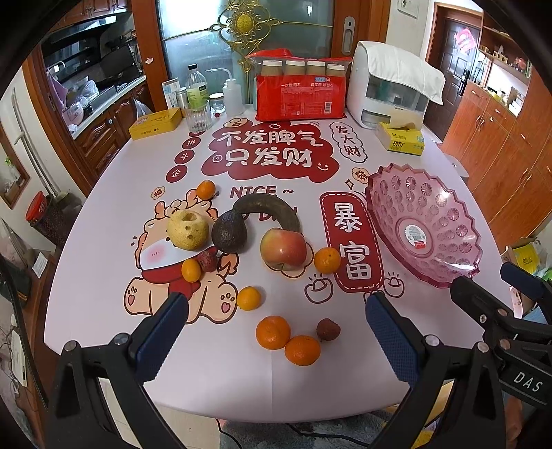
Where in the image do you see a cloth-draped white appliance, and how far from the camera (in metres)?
(390, 90), 0.449 metres

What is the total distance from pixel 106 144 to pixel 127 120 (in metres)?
0.360

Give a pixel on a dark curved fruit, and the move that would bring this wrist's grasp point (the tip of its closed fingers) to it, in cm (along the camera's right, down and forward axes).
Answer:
(269, 207), offset (-0.8, -8.1, 23.6)

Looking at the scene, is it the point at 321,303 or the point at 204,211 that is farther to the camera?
the point at 204,211

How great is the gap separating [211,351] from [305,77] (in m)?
0.670

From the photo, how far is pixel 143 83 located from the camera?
1.399m

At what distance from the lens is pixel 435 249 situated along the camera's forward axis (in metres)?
0.336

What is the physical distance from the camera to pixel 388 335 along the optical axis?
0.264 ft

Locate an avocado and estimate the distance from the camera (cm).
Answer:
(229,232), 31.2 cm

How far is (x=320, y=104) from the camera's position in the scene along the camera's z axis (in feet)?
1.821

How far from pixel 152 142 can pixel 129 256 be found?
1.375ft

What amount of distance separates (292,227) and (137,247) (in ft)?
0.975

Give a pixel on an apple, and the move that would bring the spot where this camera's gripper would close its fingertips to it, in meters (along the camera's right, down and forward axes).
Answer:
[284, 248], offset (0.013, -0.016, 0.157)

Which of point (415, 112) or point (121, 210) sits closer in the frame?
point (121, 210)

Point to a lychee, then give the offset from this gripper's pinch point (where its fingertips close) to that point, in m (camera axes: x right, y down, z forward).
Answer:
(328, 329), offset (0.071, 0.089, 0.121)

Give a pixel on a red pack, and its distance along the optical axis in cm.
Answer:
[299, 98], 52.8 cm

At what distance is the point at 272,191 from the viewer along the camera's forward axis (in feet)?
1.376

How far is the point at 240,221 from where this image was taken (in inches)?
13.11

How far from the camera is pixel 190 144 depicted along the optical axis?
0.532 metres

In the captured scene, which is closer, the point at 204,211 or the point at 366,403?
the point at 366,403

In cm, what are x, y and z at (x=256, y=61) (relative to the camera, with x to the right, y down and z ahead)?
(-5.0, -46.9, 43.6)

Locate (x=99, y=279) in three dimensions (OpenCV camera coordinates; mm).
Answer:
(-346, 89, 307)

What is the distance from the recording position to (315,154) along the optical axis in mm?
494
